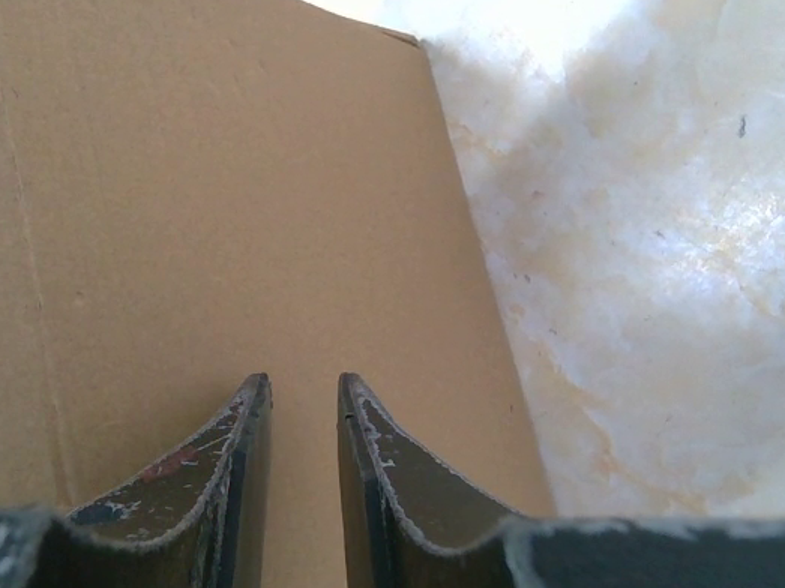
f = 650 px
Must the jaws be moved left so they line up with the cardboard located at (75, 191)?
Yes

what depth is the cardboard at
(in cm) A rough figure will do.
14

